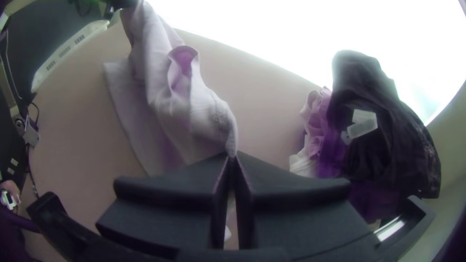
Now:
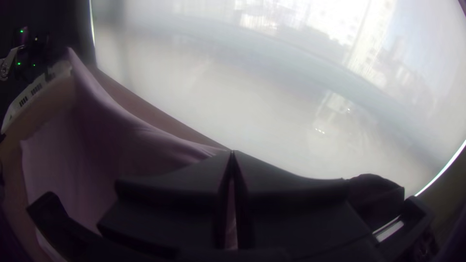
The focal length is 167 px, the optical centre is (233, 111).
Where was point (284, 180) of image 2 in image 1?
on the gripper
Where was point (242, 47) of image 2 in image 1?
out of view
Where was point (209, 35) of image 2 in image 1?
out of view
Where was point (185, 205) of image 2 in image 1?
on the gripper
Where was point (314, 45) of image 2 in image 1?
out of view
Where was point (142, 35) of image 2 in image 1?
out of view
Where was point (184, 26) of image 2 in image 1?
out of view
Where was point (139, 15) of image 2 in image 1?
out of view
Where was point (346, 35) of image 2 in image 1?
out of view
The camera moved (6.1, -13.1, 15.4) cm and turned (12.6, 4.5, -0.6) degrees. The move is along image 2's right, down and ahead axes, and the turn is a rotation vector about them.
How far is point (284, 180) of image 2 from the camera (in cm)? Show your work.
Match in image 1: it moves with the camera, so can't triangulate
Estimated depth ≈ 4.8 cm
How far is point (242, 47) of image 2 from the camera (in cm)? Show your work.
Match in image 1: out of view, so can't triangulate
Estimated depth ≈ 37.4 cm
